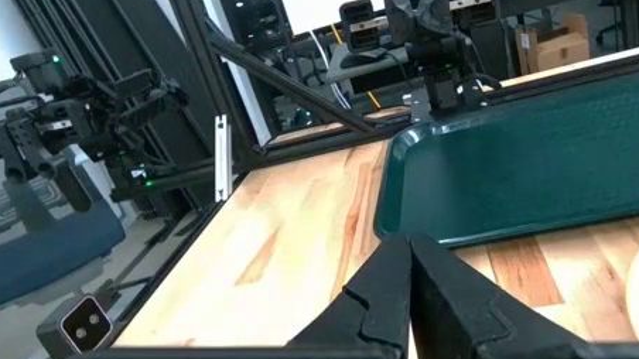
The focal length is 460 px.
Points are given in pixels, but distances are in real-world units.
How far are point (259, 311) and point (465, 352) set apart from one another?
0.379 m

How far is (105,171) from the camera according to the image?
3.042 feet

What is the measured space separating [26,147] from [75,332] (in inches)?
18.57

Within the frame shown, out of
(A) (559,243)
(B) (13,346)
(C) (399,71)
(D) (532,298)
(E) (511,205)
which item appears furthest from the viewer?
(B) (13,346)

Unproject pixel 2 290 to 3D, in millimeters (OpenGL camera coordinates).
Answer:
(-1003, -353, -1555)

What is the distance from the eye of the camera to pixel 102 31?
8.638 ft

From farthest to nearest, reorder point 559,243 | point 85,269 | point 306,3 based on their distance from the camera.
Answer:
point 306,3
point 85,269
point 559,243

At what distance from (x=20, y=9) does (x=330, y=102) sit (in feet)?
8.431

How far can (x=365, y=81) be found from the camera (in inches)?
41.93

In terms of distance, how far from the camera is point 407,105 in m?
0.843

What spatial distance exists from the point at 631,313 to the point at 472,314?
276 mm

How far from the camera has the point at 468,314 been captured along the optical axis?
64mm

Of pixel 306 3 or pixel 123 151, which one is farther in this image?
pixel 306 3

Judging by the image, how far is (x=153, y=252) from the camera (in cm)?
266.4

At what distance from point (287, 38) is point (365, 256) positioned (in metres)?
2.989

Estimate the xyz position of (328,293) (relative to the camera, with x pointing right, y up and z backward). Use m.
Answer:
(0.009, -0.102, -0.413)

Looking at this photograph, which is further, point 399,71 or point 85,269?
point 85,269

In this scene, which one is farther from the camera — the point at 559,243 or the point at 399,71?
the point at 399,71

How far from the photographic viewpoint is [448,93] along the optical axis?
0.706 meters

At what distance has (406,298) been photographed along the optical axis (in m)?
0.071

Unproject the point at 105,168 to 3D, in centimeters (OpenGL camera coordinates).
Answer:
(-40.6, 2.0, -91.4)

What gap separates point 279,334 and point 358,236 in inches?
5.63

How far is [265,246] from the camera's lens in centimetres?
53.5
